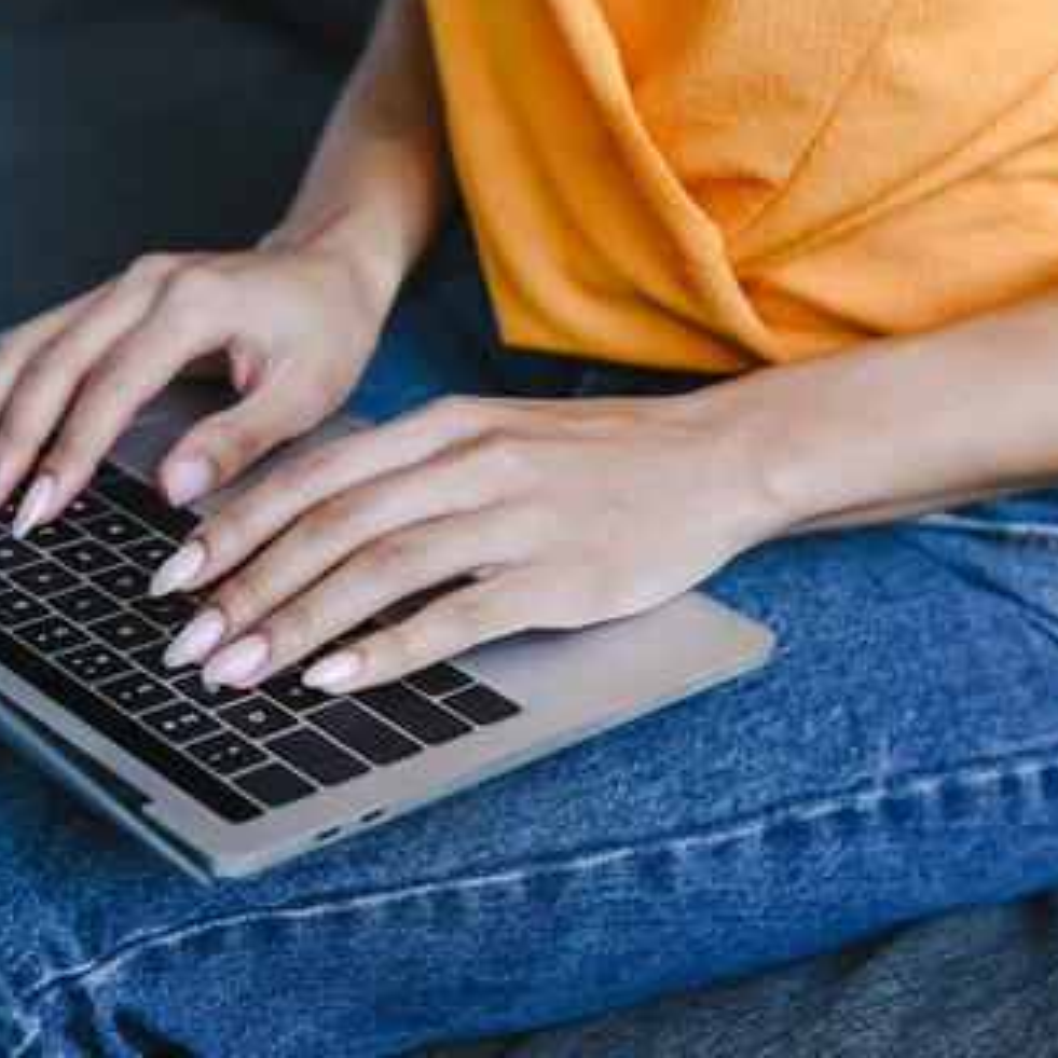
distance from the keyboard key at pixel (412, 713) to the laptop keyboard at pixel (82, 609) is roughly 0.11 m
In camera coordinates, the keyboard key at pixel (412, 713) has a depth of 1.11 m.
The estimated distance from point (613, 800) to point (664, 98) is 0.26 m.
